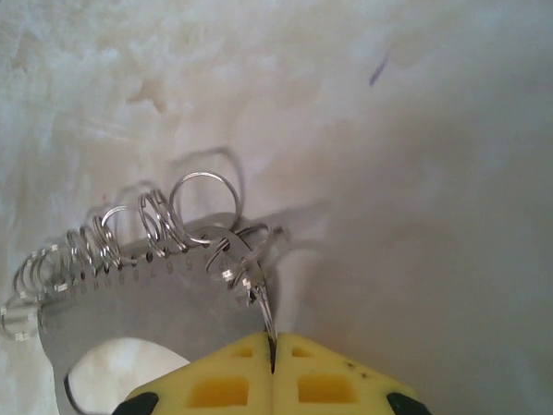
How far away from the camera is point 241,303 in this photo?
109 millimetres

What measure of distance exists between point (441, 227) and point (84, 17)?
0.207 metres

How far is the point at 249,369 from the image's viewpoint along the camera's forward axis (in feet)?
0.234

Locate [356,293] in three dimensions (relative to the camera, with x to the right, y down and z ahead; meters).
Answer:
(0.020, 0.021, 0.090)

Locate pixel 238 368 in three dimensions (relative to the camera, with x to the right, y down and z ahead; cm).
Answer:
(-0.8, 3.2, 7.2)

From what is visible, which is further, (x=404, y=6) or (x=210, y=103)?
(x=210, y=103)

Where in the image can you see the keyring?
[203,174]

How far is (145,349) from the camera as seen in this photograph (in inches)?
5.38

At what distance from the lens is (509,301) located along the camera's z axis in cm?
7.2

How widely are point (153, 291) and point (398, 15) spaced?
117 mm

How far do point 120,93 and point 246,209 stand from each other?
3.72 inches

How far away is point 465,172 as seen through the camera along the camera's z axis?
3.10 inches

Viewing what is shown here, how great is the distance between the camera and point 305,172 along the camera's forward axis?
4.03 inches

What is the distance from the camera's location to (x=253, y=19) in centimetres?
12.0

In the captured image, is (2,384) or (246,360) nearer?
(246,360)

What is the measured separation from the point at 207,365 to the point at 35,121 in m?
0.214

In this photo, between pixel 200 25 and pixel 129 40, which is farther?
pixel 129 40

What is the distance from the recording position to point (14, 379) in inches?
8.03
